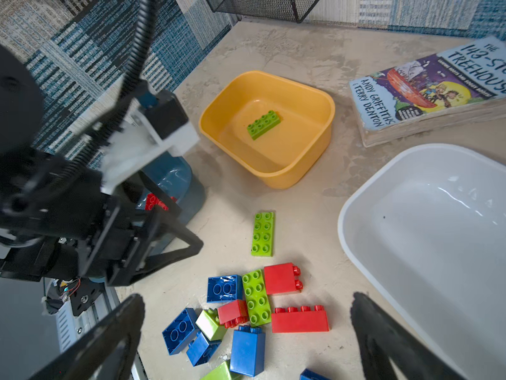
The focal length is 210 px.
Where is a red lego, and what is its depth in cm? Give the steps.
Location: (292, 321)
Endpoints: (271, 320), (326, 318)
Apparent span = sqrt((326 - 271)**2 + (320 - 318)**2) = 55 px
Physical span ~ 6.4 cm
Depth = focal length * physical span / apparent span = 210 * 6.4 / 55 = 24.4 cm
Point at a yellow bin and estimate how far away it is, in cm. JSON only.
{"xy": [286, 151], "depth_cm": 40.0}
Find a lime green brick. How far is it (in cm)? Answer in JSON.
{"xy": [258, 306], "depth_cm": 29.3}
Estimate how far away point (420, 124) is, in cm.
29.7
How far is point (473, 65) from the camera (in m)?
0.303
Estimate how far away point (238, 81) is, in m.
0.454
